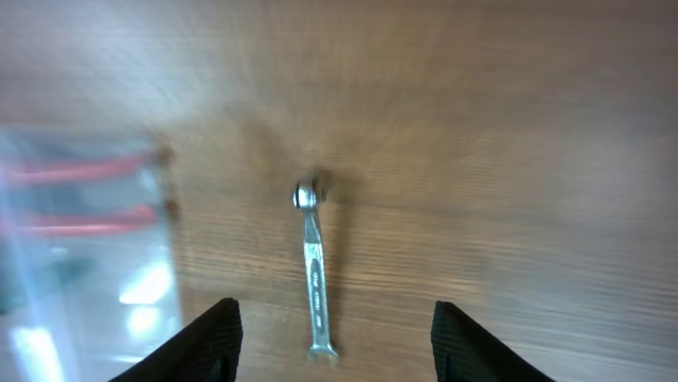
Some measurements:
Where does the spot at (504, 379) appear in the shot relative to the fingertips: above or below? below
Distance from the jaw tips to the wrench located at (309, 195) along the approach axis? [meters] roughly 0.10 m
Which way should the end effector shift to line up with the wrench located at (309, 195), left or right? left
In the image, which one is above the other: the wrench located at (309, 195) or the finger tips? the wrench located at (309, 195)
